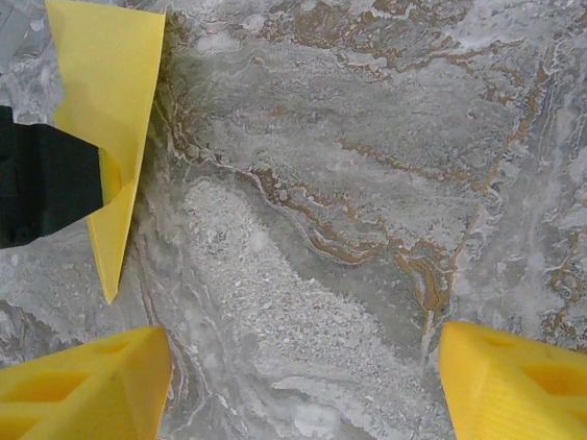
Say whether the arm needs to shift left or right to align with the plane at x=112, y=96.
Left.

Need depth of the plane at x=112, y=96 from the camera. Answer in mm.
Around 286 millimetres.

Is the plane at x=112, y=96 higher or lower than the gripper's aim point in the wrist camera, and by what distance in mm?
Up by 10 millimetres.

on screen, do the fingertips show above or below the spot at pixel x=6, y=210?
Below.

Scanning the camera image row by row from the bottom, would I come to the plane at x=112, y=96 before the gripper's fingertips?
No.

